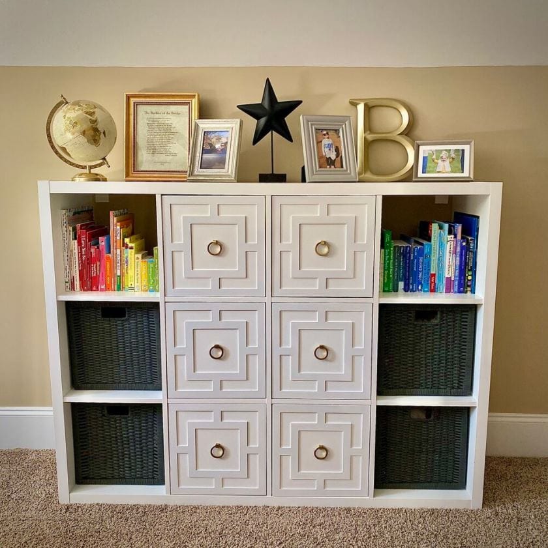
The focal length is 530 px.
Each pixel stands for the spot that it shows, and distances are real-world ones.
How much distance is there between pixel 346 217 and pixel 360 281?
0.72ft

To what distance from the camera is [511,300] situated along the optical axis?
2.19 metres

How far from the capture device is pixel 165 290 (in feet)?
5.83

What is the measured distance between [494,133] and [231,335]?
1308mm

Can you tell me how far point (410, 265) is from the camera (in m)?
1.85

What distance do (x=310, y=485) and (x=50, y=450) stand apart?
118 cm

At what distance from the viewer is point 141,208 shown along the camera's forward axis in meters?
2.14

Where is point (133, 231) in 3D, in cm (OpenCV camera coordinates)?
(-56, -17, 211)

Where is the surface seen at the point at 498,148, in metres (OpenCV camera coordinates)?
(0.89, -0.50, 2.09)

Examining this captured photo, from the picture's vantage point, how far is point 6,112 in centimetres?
213

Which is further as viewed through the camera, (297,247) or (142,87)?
(142,87)

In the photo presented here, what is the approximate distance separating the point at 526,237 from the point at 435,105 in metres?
0.65

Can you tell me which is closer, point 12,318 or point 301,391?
point 301,391

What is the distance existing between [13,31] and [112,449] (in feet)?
5.44

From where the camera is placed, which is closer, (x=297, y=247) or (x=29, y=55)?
(x=297, y=247)

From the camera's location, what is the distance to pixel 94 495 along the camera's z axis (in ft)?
6.24

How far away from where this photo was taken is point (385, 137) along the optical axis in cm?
206

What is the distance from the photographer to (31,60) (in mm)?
2090

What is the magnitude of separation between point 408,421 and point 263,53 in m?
1.50

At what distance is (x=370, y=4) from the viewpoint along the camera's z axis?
6.58 feet

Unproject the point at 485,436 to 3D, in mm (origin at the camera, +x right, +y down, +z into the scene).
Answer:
(742, 571, 1846)
